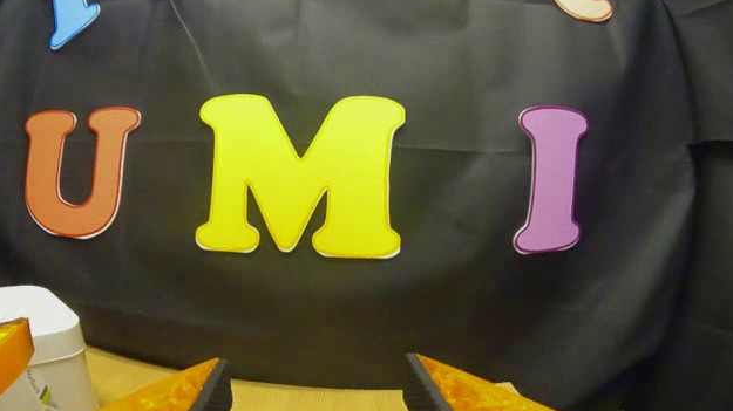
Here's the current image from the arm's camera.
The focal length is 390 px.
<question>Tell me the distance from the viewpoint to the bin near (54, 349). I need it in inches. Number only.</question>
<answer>11.7</answer>
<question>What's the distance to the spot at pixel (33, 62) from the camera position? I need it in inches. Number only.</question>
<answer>23.6</answer>
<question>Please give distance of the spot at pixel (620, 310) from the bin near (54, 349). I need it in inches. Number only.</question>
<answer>39.9</answer>
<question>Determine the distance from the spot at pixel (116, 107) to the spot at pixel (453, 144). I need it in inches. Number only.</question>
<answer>26.8</answer>
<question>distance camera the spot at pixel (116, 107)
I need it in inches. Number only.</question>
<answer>24.9</answer>
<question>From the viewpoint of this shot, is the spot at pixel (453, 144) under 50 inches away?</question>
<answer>Yes.</answer>
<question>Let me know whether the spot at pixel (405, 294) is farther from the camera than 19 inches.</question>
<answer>Yes.</answer>
